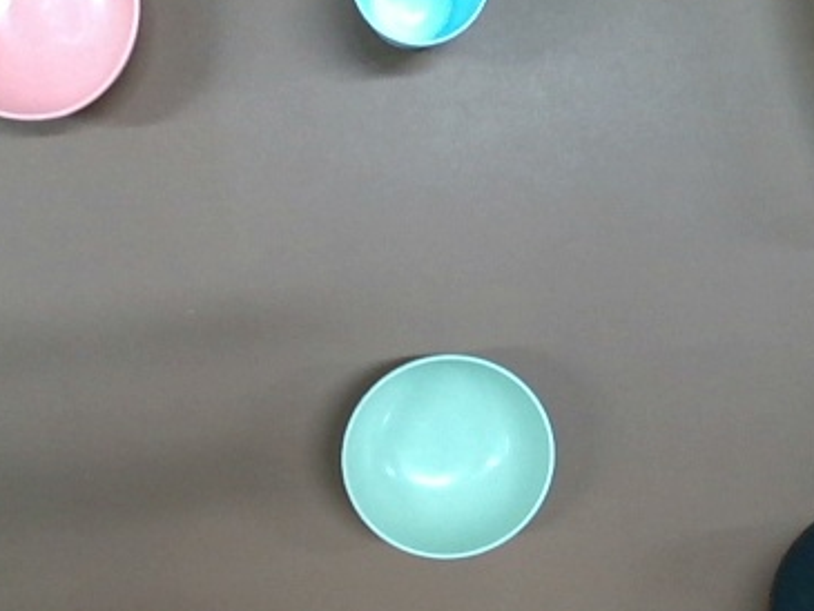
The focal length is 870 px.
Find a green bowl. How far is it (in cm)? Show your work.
Location: (447, 447)
Endpoints: (374, 530), (522, 382)
Size in pixels = √((522 - 374)² + (530 - 382)²) = 209 px
Physical size ≈ 13.9 cm
Depth = focal length · physical size / size in pixels = 870 · 13.9 / 209 = 57.9 cm
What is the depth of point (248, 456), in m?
0.600
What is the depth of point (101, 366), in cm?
58.5
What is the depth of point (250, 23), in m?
0.543
